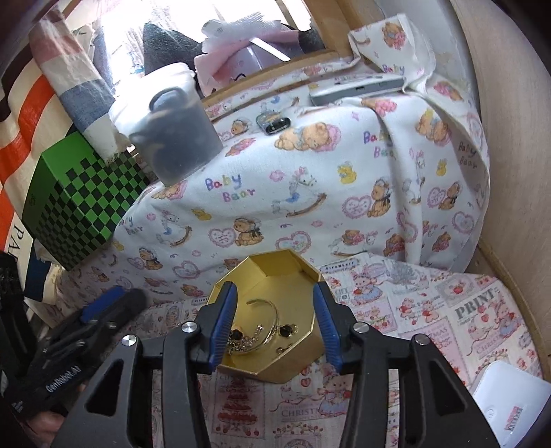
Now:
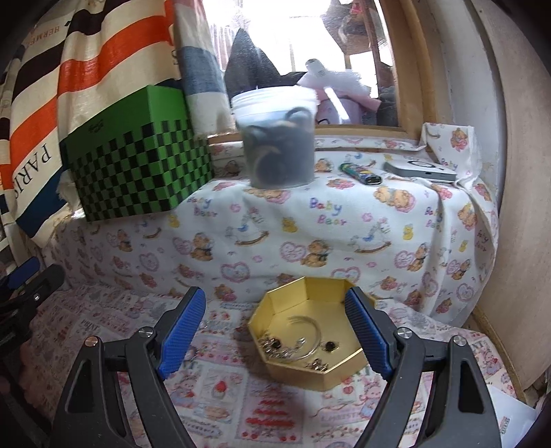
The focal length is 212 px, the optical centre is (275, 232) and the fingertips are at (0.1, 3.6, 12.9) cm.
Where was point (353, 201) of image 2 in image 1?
[251, 163]
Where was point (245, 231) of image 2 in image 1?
[171, 233]
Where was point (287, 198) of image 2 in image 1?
[184, 190]
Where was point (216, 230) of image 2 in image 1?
[150, 241]
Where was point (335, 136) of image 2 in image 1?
[244, 90]
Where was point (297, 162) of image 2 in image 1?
[185, 145]
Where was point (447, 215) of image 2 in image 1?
[396, 135]
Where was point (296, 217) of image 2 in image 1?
[202, 205]
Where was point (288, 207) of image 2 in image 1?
[189, 199]
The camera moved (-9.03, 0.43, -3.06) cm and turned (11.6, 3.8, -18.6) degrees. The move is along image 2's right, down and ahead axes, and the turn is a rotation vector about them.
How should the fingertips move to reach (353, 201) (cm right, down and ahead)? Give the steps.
Same point in image 1: (251, 163)
Lens distortion: small
Without the rotation = (251, 163) rotated by (-11.6, -3.8, 18.6) degrees = (254, 201)
Disparity in x = 254 - 353 = -99 px
Pixels from centre = 254 - 275 = -21 px
Depth = (focal length * move right - pixels from centre * move ahead) / disparity = (212 * (-9.03) - (-21) * (-3.06)) / (-99) = (-1914.36 - 64.26) / (-99) = -1978.62 / (-99) = 20.0 cm
Right of the camera ~ 7.7 cm
Down from the camera ~ -3.1 cm
From the fingertips = (right, down, depth) - fingertips = (7.7, -3.1, 20.0) - (0.1, 3.6, 12.9) = (7.6, -6.7, 7.1) cm
Between the fingers? no
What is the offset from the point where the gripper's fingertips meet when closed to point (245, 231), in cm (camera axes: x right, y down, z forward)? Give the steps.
Same point in image 1: (171, 233)
Lens distortion: too large to triangulate
Depth by eye ~ 22.4 cm
Right of the camera = (x - centre x) * depth / focal length = (245 - 275) * 22.4 / 212 = -3.2 cm
Down from the camera = (y - centre y) * depth / focal length = (231 - 232) * 22.4 / 212 = -0.1 cm
From the fingertips = (right, down, depth) - fingertips = (-3.2, -0.1, 22.4) - (0.1, 3.6, 12.9) = (-3.3, -3.7, 9.5) cm
Between the fingers? no
